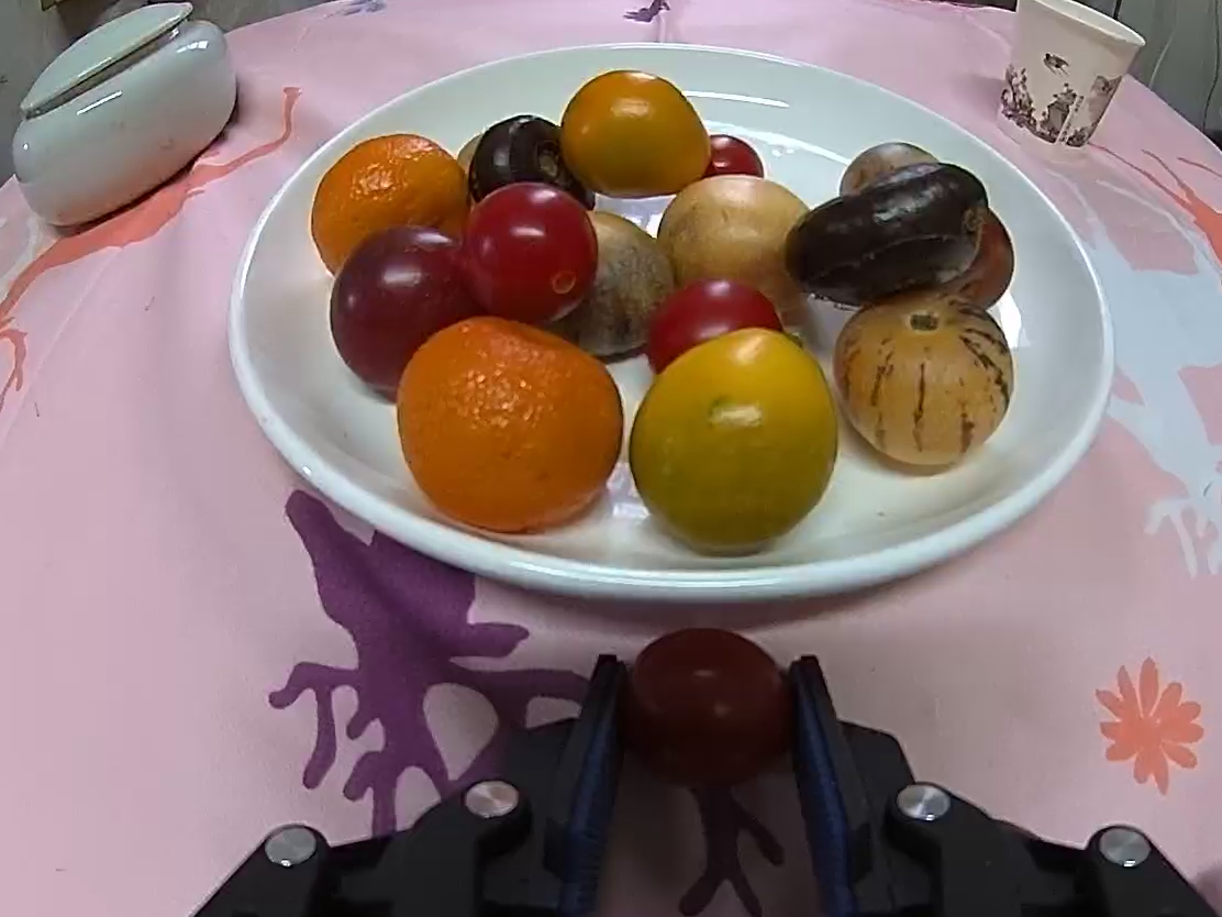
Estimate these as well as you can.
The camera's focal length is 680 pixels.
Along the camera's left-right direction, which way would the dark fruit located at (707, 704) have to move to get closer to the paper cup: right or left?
Right.
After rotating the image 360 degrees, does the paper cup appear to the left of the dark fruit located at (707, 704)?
No.
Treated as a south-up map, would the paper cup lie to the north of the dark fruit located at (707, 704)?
No.
